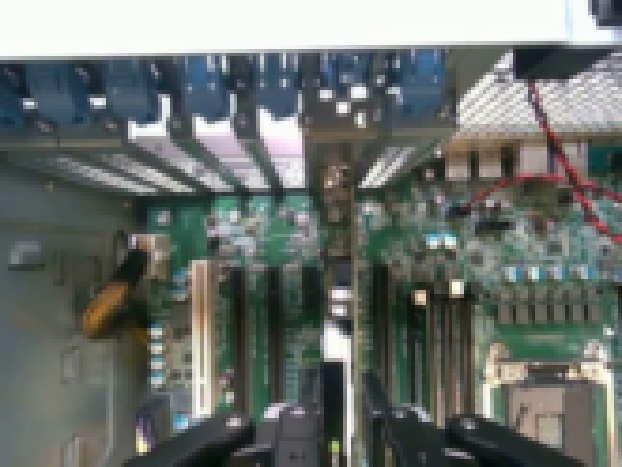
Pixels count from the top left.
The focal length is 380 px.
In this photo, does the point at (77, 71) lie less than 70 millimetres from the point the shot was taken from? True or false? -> false
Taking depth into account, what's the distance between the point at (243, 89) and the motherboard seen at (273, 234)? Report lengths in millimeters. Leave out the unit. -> 119
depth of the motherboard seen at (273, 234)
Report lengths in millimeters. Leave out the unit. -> 225
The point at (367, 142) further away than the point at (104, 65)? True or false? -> true
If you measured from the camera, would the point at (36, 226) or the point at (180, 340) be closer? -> point at (36, 226)
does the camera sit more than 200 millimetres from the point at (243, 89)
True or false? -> false
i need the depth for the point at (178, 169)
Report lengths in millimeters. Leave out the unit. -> 163
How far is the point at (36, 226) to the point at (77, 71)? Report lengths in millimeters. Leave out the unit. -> 70
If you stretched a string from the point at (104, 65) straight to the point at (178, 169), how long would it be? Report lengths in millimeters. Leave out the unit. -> 64
